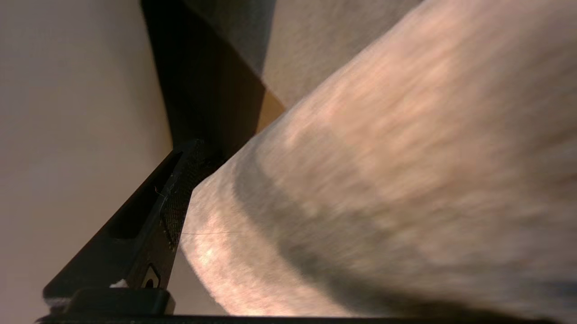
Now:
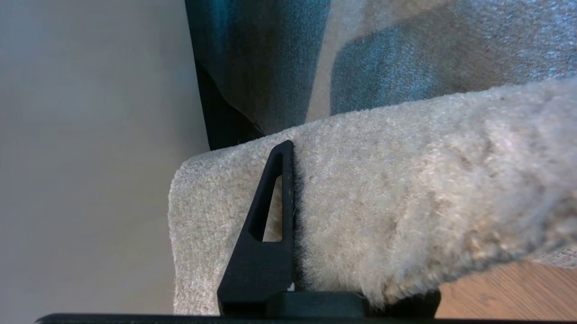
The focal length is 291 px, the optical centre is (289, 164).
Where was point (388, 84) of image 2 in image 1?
out of view
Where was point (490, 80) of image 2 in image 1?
out of view
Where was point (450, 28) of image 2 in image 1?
out of view
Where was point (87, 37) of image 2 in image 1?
out of view
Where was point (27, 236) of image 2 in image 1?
out of view
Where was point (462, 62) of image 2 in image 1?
out of view
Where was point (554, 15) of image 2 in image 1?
out of view
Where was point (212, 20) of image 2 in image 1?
out of view
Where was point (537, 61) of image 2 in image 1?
out of view
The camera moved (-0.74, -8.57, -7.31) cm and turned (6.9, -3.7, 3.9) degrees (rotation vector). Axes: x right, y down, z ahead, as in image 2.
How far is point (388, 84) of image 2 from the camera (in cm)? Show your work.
Same point in image 1: out of view, so can't triangulate
Depth by eye ≈ 23.5 cm
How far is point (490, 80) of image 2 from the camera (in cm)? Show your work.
Same point in image 1: out of view, so can't triangulate
Depth by eye ≈ 17.6 cm
